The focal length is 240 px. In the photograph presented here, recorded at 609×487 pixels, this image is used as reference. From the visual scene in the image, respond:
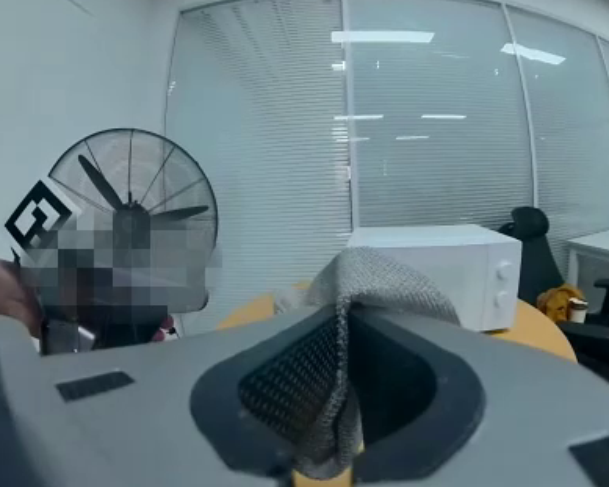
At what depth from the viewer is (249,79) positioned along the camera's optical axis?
109.0 centimetres

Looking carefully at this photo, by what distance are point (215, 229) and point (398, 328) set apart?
3.852 ft

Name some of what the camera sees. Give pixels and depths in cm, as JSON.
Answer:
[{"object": "cloth", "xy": [373, 282], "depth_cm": 10.3}]

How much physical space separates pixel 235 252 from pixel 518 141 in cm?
172.9

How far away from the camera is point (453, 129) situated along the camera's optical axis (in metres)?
0.979

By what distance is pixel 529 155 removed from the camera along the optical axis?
0.928 metres

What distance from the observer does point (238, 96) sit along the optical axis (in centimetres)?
112.1

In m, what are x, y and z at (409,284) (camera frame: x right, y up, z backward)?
(0.046, -0.020, -0.102)

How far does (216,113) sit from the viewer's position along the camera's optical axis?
1.160 meters

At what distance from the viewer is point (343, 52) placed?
3.213ft

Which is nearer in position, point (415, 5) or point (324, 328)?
point (324, 328)

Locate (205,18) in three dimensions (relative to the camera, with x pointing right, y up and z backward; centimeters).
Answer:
(-68.9, 134.3, -103.5)

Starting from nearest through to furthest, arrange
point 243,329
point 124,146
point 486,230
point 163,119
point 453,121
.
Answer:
point 243,329, point 486,230, point 124,146, point 453,121, point 163,119

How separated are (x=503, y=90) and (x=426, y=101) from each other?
52.3 centimetres

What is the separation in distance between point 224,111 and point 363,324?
1373 millimetres

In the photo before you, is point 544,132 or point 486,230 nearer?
point 486,230

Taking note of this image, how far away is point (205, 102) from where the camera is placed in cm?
115.5

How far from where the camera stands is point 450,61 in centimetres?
89.0
